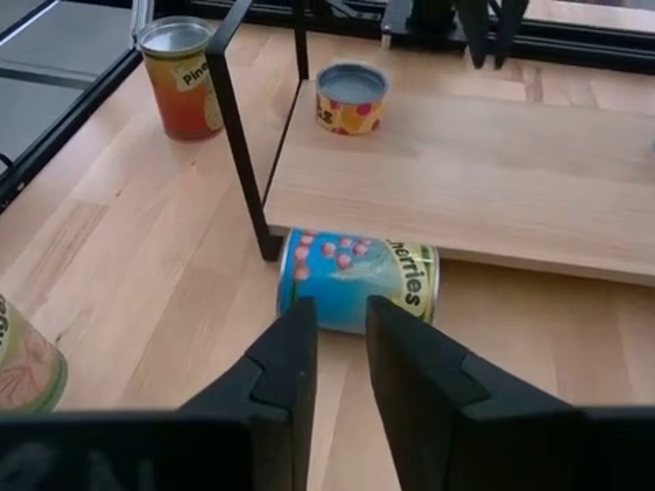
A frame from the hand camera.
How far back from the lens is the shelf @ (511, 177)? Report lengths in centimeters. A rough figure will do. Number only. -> 37
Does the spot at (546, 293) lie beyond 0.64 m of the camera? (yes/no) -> No.
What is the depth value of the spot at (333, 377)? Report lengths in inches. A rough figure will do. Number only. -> 12
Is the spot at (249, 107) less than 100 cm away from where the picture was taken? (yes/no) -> Yes.
